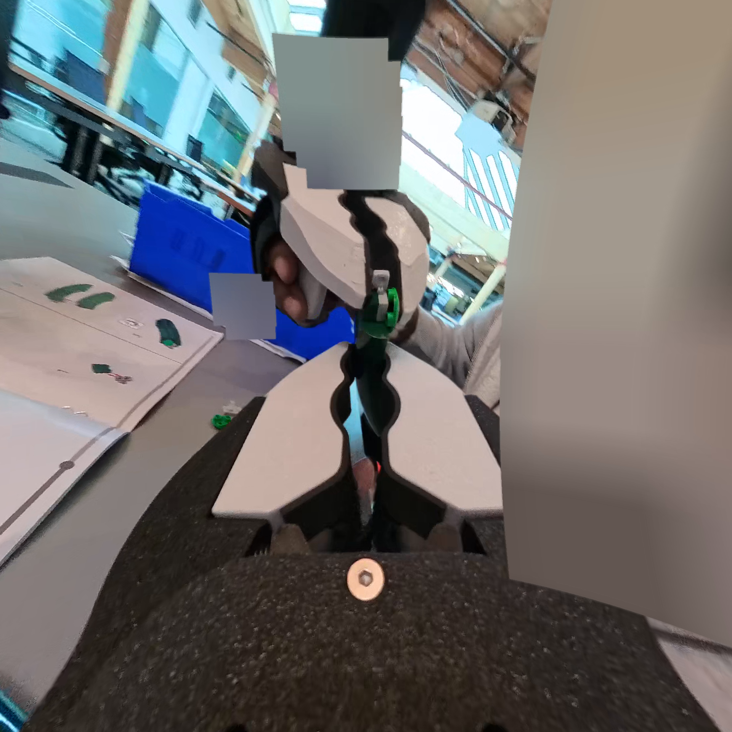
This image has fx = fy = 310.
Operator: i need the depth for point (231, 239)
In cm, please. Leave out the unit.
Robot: 35.1
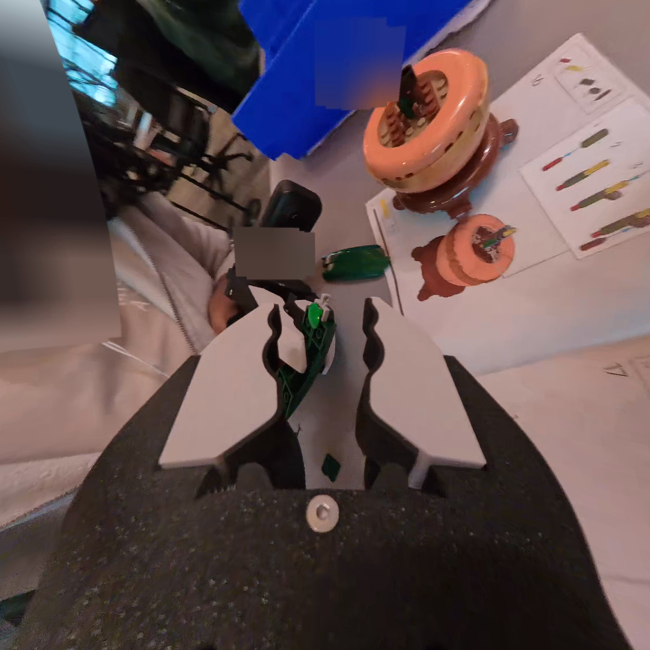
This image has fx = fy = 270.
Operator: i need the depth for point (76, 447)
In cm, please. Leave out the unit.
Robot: 23.8
